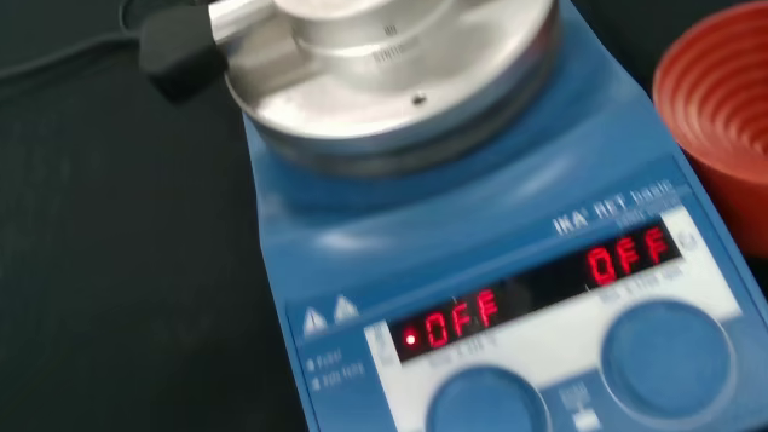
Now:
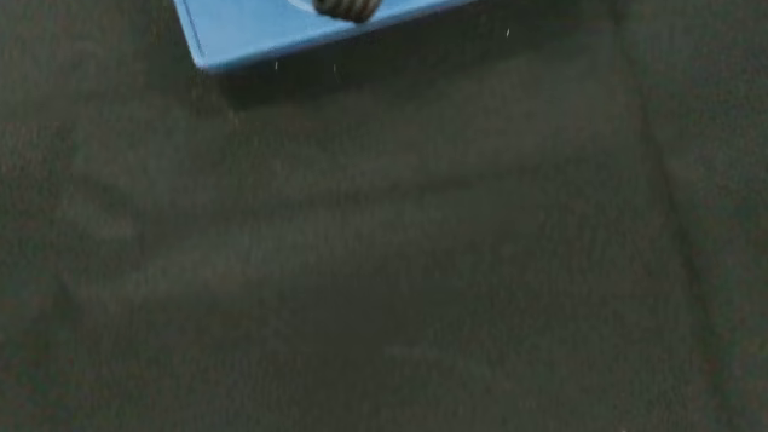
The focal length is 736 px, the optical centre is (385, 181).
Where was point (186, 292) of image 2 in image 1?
out of view
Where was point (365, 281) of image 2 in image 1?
out of view
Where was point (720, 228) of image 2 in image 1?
out of view
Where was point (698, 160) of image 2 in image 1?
out of view
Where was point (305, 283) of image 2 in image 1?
out of view
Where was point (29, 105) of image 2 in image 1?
out of view
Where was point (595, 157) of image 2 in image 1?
out of view
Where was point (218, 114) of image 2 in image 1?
out of view
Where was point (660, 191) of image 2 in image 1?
out of view
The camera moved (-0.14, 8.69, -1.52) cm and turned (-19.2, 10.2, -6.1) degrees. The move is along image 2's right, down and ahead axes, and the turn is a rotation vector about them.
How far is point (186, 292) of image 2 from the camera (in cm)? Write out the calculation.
Match in image 1: out of view, so can't triangulate
Estimated depth ≈ 27.6 cm
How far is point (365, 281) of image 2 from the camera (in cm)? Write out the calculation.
Match in image 1: out of view, so can't triangulate
Estimated depth ≈ 27.3 cm
